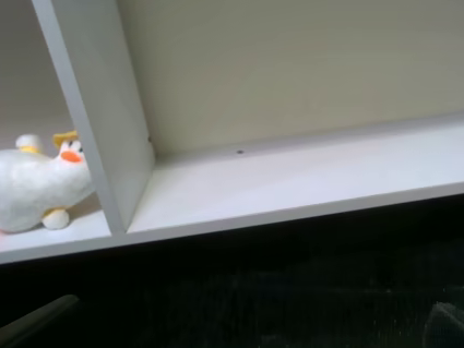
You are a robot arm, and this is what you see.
Question: Robot, how far forward along the gripper's axis is the white plush duck from your fingertips?
Answer: about 18.7cm

Question: The white plush duck, left or right of the fingertips, and how much?
Answer: left by 19.9cm

